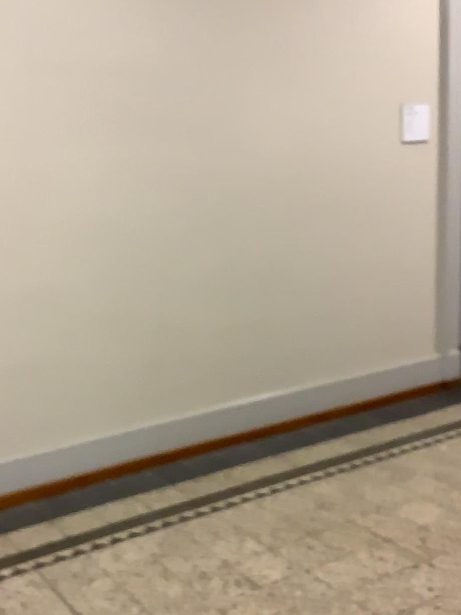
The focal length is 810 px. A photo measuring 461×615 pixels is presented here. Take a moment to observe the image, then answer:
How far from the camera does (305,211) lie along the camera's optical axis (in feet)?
14.7

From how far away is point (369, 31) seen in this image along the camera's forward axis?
180 inches

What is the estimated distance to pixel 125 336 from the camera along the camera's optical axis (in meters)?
3.96

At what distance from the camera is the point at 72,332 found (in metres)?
3.79

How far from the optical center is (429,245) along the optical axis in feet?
16.6

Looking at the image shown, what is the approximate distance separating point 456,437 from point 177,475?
1489mm

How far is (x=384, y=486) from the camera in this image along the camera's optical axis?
12.1 ft

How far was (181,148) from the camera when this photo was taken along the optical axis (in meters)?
4.00

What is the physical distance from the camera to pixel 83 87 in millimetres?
3670

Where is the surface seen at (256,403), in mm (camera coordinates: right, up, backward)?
(145, -531, -4442)

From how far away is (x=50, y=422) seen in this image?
3779mm

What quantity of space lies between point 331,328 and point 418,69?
160 cm

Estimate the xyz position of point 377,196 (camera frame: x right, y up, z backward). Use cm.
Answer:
(85, 64, -478)

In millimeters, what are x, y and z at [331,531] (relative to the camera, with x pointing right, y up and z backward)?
(410, -906, -3249)

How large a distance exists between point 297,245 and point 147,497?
64.8 inches

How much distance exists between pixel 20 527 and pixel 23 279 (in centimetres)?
109

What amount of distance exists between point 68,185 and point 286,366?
163 cm

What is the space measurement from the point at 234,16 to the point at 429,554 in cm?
269
